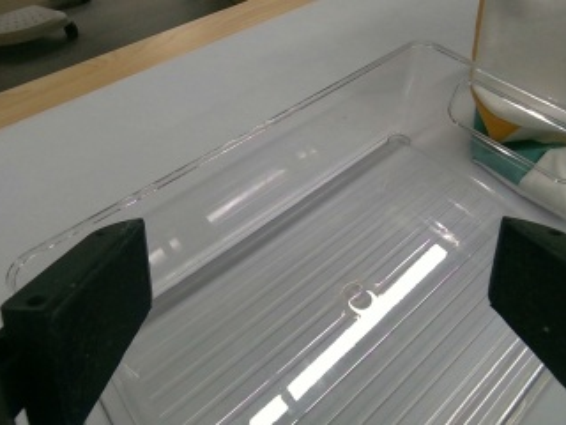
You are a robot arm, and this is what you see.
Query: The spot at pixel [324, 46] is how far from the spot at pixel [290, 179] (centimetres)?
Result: Straight line: 18.3 centimetres.
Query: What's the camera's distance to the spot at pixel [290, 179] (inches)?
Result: The spot at pixel [290, 179] sits about 10.8 inches away.
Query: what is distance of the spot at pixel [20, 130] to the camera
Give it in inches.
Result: Its depth is about 12.5 inches.
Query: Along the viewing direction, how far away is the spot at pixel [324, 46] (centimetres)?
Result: About 38.3 centimetres from the camera.
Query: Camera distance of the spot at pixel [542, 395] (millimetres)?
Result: Looks like 185 millimetres.
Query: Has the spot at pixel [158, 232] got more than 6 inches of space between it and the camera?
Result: yes
